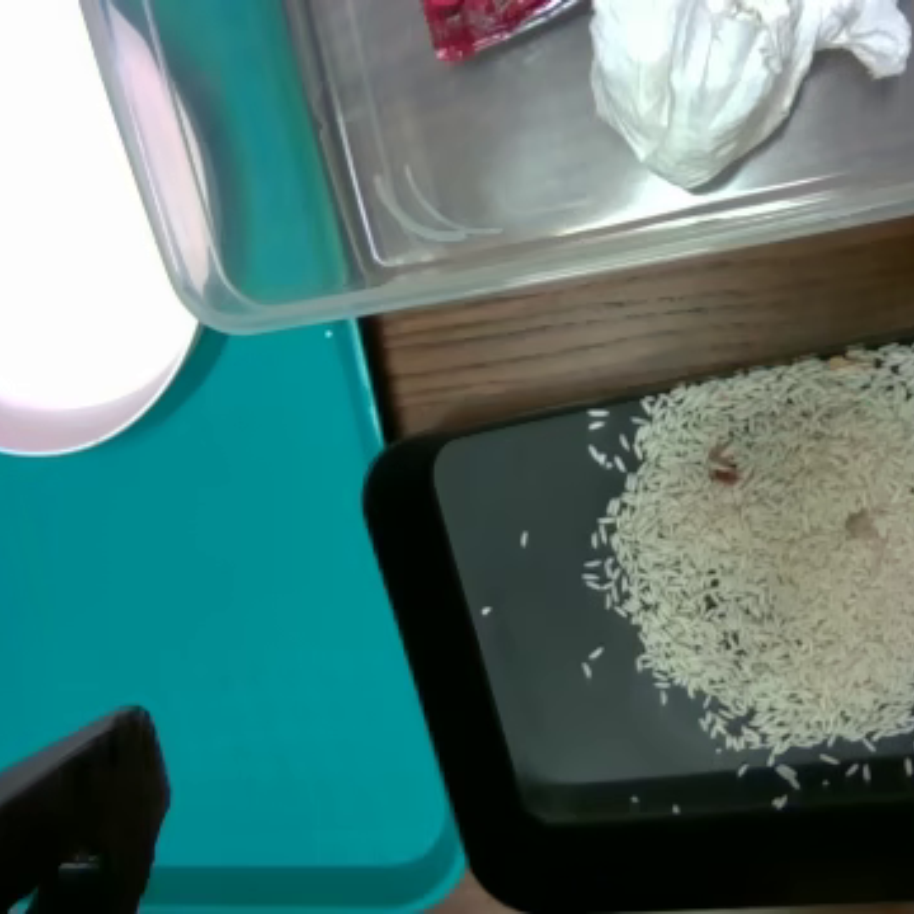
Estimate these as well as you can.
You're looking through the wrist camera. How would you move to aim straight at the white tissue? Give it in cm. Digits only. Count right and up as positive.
[+4.2, +7.4]

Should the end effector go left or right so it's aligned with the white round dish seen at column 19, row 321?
left

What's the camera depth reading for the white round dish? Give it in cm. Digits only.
34.1

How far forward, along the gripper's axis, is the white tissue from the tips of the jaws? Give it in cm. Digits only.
16.6

